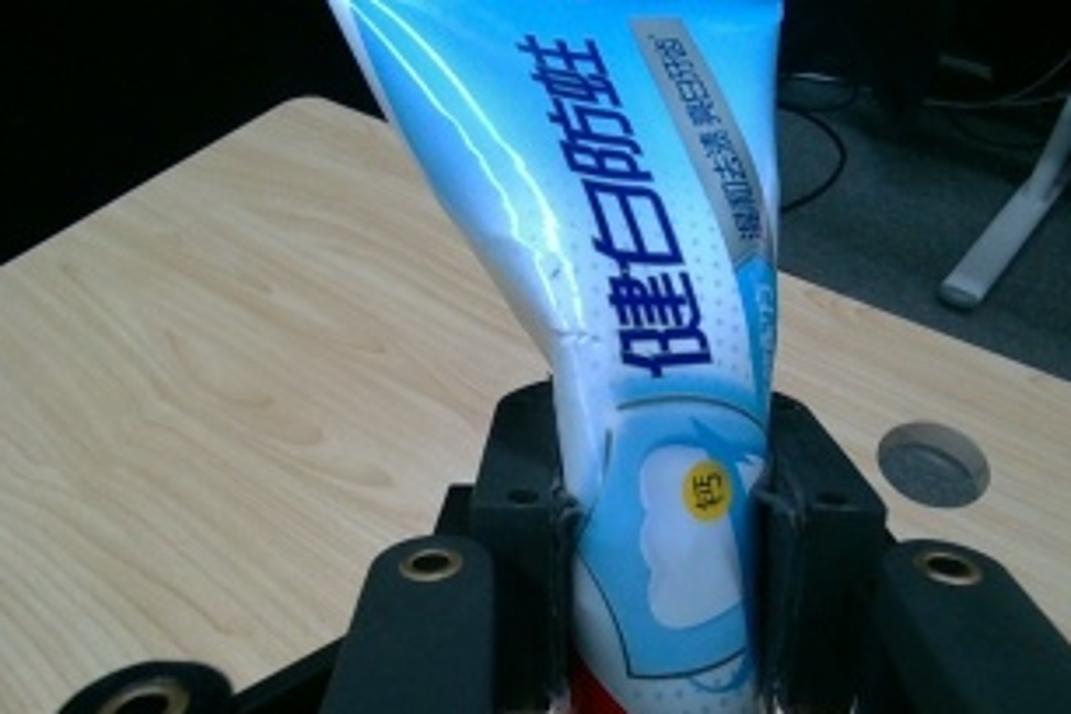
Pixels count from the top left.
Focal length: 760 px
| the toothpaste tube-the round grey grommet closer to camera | toothpaste tube |
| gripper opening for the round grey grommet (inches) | 2 |
